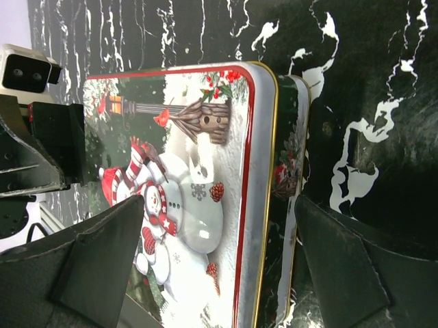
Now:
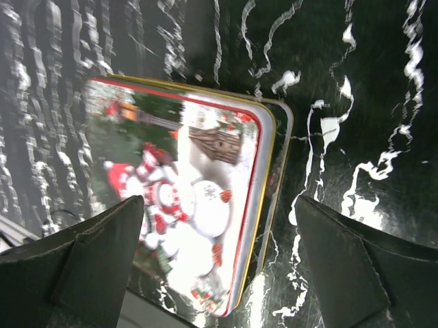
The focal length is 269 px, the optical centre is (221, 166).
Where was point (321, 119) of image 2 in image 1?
[303, 72]
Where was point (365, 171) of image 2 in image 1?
[358, 131]
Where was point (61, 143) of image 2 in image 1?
hidden
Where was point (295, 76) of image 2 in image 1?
[274, 26]
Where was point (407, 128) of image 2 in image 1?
[409, 63]
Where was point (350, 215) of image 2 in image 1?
[343, 196]
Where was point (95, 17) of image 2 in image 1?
[112, 13]
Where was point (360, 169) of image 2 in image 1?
[351, 130]
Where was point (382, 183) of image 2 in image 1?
[382, 146]
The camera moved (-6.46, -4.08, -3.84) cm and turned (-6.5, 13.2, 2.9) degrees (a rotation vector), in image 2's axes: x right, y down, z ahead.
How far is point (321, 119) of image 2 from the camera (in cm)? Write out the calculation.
In image 1: (303, 72)
Lens distortion: small
Corrected for the turn = (303, 72) rotated by (6.5, -13.2, -2.9) degrees = (235, 38)
Parallax in x = 235 - 321 = -86 px
Pixels from centre = 235 - 221 = 14 px
Depth = (focal length · move right - pixels from centre · move ahead) / parallax = (269 · (-6.46) - 14 · (-3.84)) / (-86) = (-1737.74 - (-53.76)) / (-86) = -1683.98 / (-86) = 19.6 cm
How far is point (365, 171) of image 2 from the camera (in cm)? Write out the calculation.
In image 1: (358, 131)
Lens distortion: small
Corrected for the turn = (358, 131) rotated by (6.5, -13.2, -2.9) degrees = (287, 99)
Parallax in x = 287 - 365 = -78 px
Pixels from centre = 287 - 221 = 66 px
Depth = (focal length · move right - pixels from centre · move ahead) / parallax = (269 · (-6.46) - 66 · (-3.84)) / (-78) = (-1737.74 - (-253.44)) / (-78) = -1484.3 / (-78) = 19.0 cm
